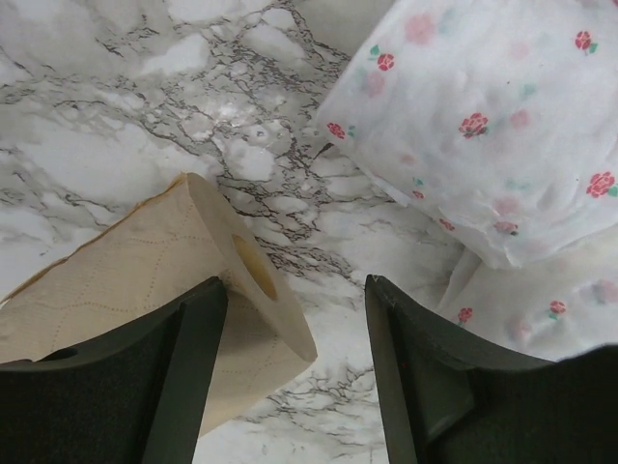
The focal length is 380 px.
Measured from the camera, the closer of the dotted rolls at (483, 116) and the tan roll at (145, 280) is the dotted rolls.
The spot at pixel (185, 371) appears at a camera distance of 0.101 meters.
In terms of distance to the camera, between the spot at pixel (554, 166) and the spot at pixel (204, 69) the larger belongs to the spot at pixel (204, 69).
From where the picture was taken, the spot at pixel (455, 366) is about 0.061 meters away.
